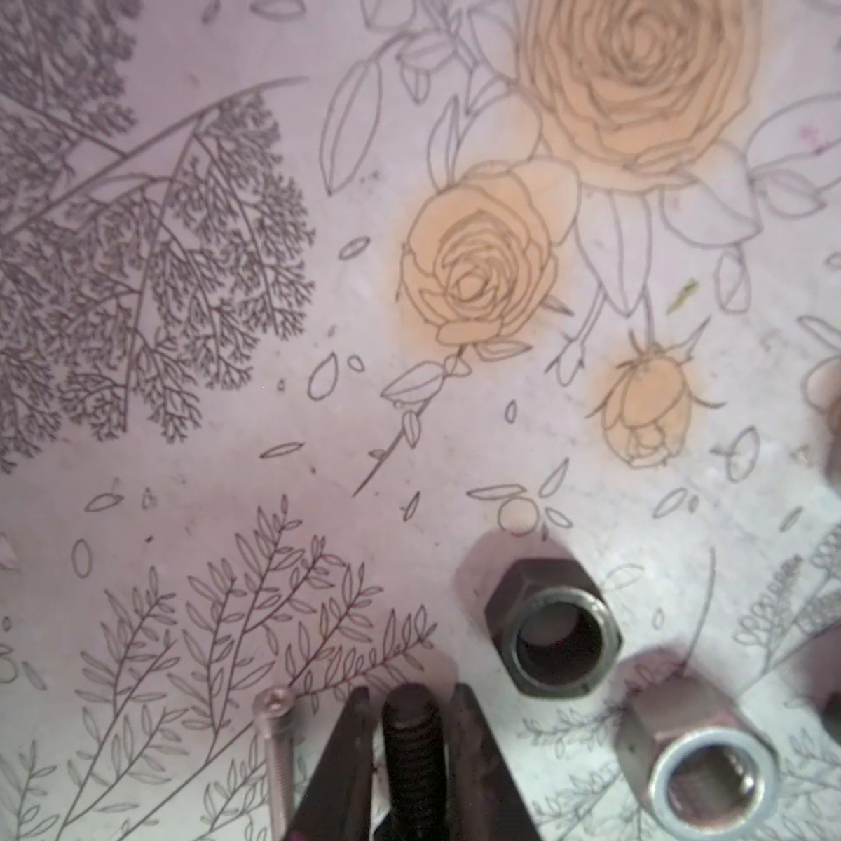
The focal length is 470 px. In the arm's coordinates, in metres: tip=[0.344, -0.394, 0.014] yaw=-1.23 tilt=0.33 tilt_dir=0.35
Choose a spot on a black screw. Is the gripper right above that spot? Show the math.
Black screw: pixel (414, 757)
Spot straight below the gripper: (418, 701)
Error right in the picture ~ -0.001 m
Error up in the picture ~ -0.002 m
Picture right, in the arm's axes = (cos(yaw), sin(yaw)) = (cos(-1.23), sin(-1.23)) = (0.334, -0.942)
Picture up, in the arm's axes = (-sin(yaw), cos(yaw)) = (0.942, 0.334)
Move = error right * picture right + error up * picture up = -0.001 * (0.334, -0.942) + (-0.002) * (0.942, 0.334) = (-0.002, 0.000) m
Target = tip + move = (0.344, -0.394) + (-0.002, 0.000) = (0.342, -0.394) m
Distance to move = sqrt((-0.002)**2 + 0.000**2) = 0.002 m
Lined up (within 0.02 m)? 0.002 < 0.02, so yes
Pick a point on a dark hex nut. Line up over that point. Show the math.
Dark hex nut: pixel (556, 633)
Spot straight below the gripper: (418, 701)
Error right in the picture ~ 0.026 m
Error up in the picture ~ 0.016 m
Picture right, in the arm's axes = (cos(yaw), sin(yaw)) = (cos(-1.23), sin(-1.23)) = (0.334, -0.942)
Picture up, in the arm's axes = (-sin(yaw), cos(yaw)) = (0.942, 0.334)
Move = error right * picture right + error up * picture up = 0.026 * (0.334, -0.942) + 0.016 * (0.942, 0.334) = (0.024, -0.019) m
Target = tip + move = (0.344, -0.394) + (0.024, -0.019) = (0.368, -0.413) m
Distance to move = sqrt(0.024**2 + (-0.019)**2) = 0.031 m
Lined up to begin with (within 0.02 m)? 0.031 >= 0.02, so no
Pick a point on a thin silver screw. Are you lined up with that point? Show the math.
Thin silver screw: pixel (279, 757)
Spot straight below the gripper: (418, 701)
Error right in the picture ~ -0.028 m
Error up in the picture ~ -0.010 m
Picture right, in the arm's axes = (cos(yaw), sin(yaw)) = (cos(-1.23), sin(-1.23)) = (0.334, -0.942)
Picture up, in the arm's axes = (-sin(yaw), cos(yaw)) = (0.942, 0.334)
Move = error right * picture right + error up * picture up = -0.028 * (0.334, -0.942) + (-0.010) * (0.942, 0.334) = (-0.019, 0.023) m
Target = tip + move = (0.344, -0.394) + (-0.019, 0.023) = (0.325, -0.371) m
Distance to move = sqrt((-0.019)**2 + 0.023**2) = 0.030 m
Lined up (within 0.02 m)? 0.030 >= 0.02, so no
